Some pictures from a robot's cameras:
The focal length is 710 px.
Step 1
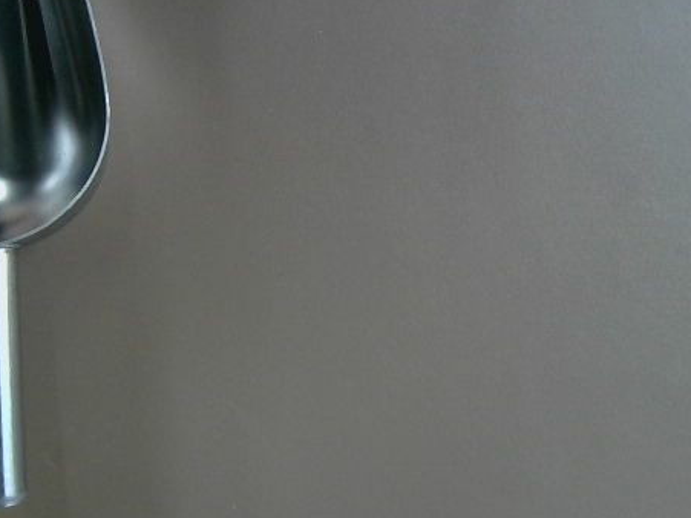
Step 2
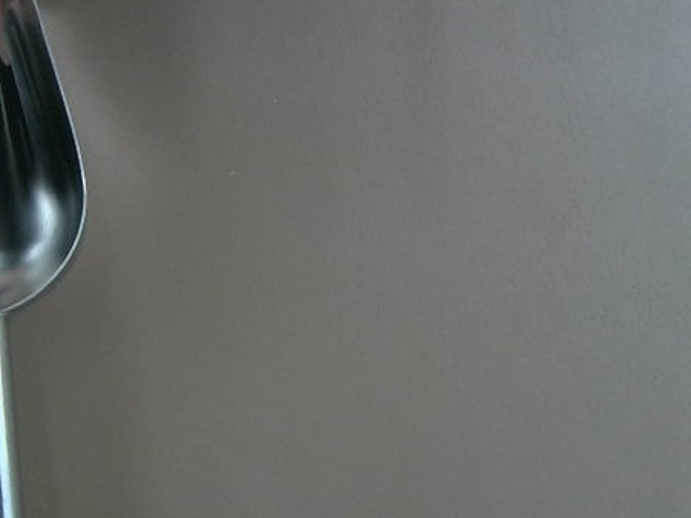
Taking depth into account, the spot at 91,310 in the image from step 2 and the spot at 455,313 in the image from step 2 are 7.0 inches apart.
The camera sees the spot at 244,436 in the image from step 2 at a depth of 13.7 inches.
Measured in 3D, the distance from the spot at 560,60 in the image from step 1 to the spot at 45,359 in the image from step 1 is 10.3 inches.
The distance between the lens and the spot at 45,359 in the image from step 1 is 12.1 inches.
